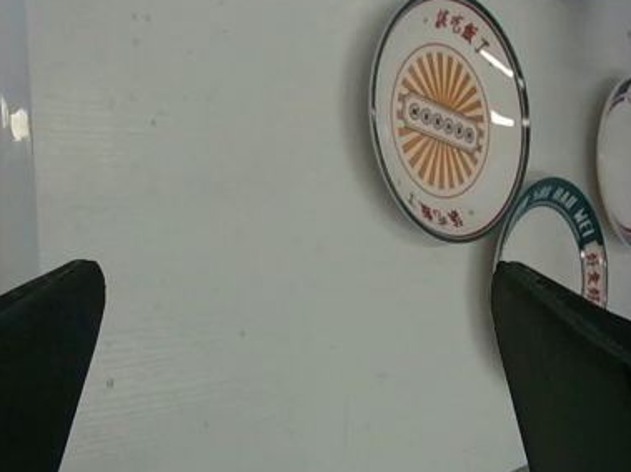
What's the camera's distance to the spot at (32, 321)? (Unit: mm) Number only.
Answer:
116
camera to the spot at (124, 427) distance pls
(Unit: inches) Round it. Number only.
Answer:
14
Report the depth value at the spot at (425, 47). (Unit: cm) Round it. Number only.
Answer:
50
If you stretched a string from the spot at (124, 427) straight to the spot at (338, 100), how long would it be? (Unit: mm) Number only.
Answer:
247
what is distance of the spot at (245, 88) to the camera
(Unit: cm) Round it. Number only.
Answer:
40
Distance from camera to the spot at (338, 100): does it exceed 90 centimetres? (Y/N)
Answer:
N.
